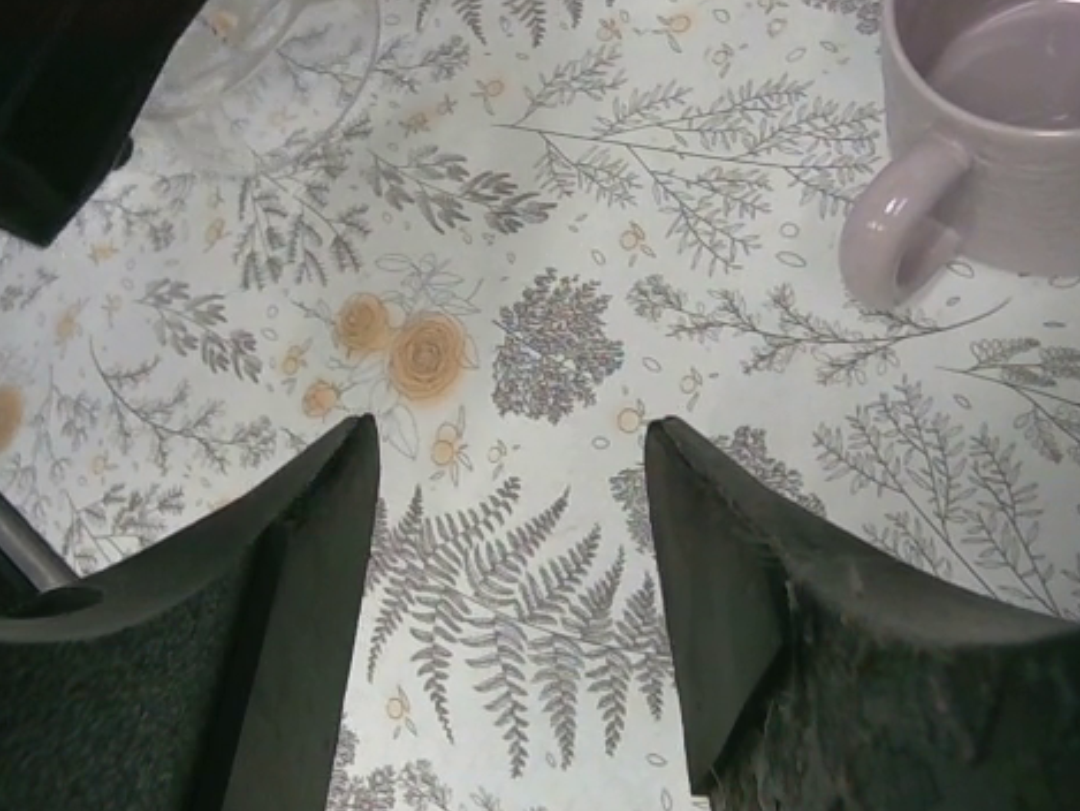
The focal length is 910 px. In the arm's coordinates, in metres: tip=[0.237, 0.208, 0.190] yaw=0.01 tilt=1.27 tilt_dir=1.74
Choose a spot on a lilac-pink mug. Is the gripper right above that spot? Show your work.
Lilac-pink mug: at (1065, 8)
Spot straight below the gripper: (778, 547)
Gap right in the image ≈ 0.115 m
Gap up in the image ≈ 0.162 m
Image right, in the arm's axes = (cos(yaw), sin(yaw)) = (cos(0.01), sin(0.01)) = (1.000, 0.010)
Image up, in the arm's axes = (-sin(yaw), cos(yaw)) = (-0.010, 1.000)
Move = gap right · image right + gap up · image up = 0.115 · (1.000, 0.010) + 0.162 · (-0.010, 1.000) = (0.113, 0.163) m
Goal = tip + move = (0.237, 0.208) + (0.113, 0.163) = (0.350, 0.371) m
Distance to move = √(0.113² + 0.163²) = 0.198 m
Lined up (within 0.02 m)? 0.198 ≥ 0.02, so no
